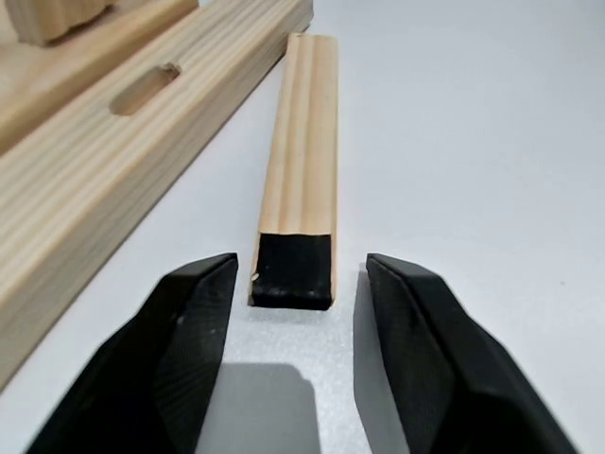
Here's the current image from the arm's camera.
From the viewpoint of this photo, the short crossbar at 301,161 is 12cm away.
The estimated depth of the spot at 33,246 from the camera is 9cm.
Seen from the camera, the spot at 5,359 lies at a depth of 8cm.
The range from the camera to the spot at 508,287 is 10cm.
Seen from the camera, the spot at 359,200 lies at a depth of 12cm.
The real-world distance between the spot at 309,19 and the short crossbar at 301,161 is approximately 15cm.
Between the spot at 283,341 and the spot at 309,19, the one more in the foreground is the spot at 283,341.
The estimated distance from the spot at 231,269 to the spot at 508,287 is 10cm.
